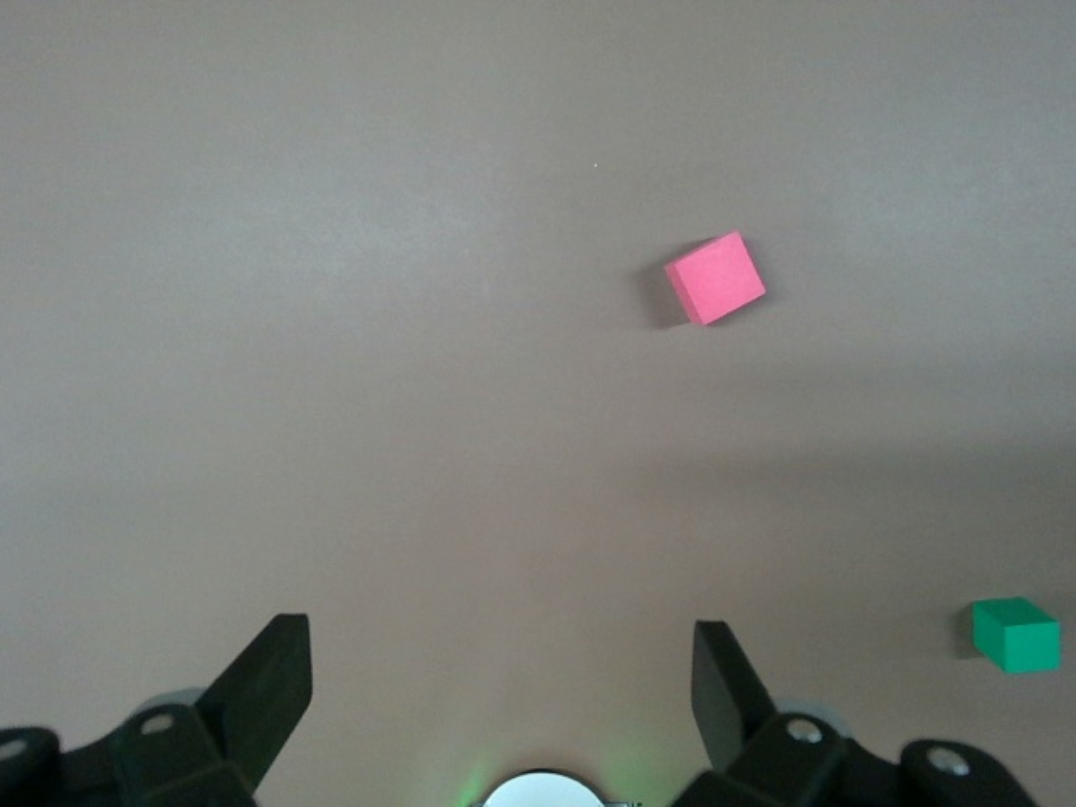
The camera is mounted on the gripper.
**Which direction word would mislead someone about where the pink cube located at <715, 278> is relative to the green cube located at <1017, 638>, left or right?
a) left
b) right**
b

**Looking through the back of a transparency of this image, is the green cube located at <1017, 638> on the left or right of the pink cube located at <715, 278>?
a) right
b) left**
b

